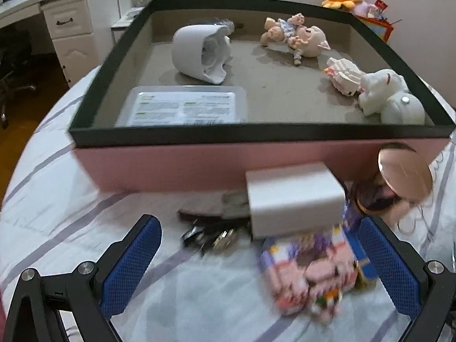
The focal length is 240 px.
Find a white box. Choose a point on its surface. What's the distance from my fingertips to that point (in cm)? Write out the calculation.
Where the fingertips would meet: pixel (257, 209), depth ≈ 13.1 cm
White box: pixel (294, 199), depth ≈ 11.4 cm
Forward = object depth - fingertip depth = 11.4 - 13.1 = -1.7 cm
Right of the fingertips ≈ 1.8 cm
Down from the fingertips ≈ -0.9 cm
Straight-line distance = √(forward² + right² + down²) = √((-1.7)² + 1.8² + (-0.9)²) = 2.6 cm
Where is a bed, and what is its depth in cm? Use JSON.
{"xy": [69, 203], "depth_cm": 12.6}
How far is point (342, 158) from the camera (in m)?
0.146
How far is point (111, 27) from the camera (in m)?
0.895
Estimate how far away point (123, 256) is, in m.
0.071
